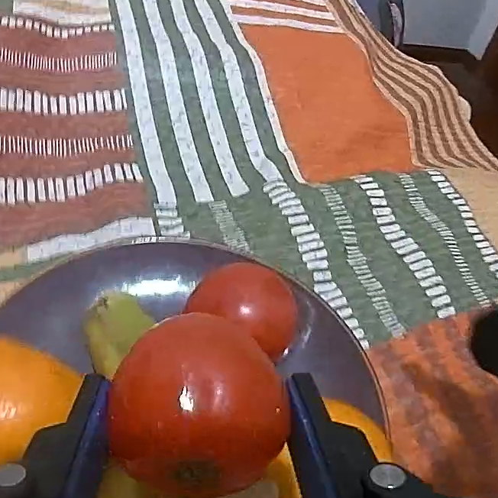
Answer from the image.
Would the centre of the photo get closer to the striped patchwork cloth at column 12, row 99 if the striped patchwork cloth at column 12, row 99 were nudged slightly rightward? yes
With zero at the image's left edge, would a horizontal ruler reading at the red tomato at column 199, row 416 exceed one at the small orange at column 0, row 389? yes
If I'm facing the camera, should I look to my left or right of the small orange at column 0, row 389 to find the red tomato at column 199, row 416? left
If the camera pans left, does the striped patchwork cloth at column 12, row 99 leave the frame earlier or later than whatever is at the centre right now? later
